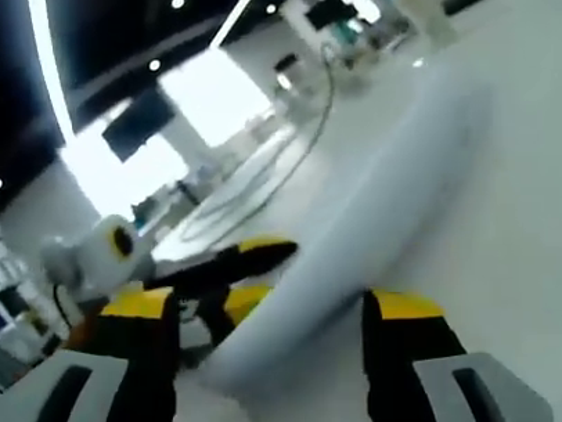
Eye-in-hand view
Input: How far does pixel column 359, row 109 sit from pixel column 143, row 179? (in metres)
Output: about 4.36 m
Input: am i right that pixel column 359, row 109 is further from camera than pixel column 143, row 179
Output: no
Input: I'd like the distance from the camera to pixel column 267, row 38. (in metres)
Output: about 5.20 m
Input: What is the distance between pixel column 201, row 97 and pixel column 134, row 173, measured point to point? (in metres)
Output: about 1.79 m
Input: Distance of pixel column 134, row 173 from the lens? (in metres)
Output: about 4.17 m
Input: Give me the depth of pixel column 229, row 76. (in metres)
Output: about 5.02 m
